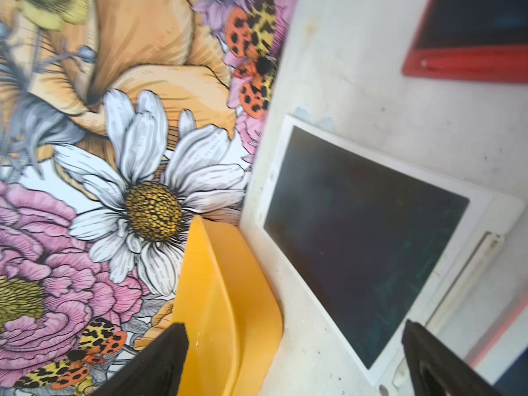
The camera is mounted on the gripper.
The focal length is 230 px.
What is the current distance between the fingertips and the white-framed tablet seen at column 489, row 213 (centimeters)? -> 12.2cm
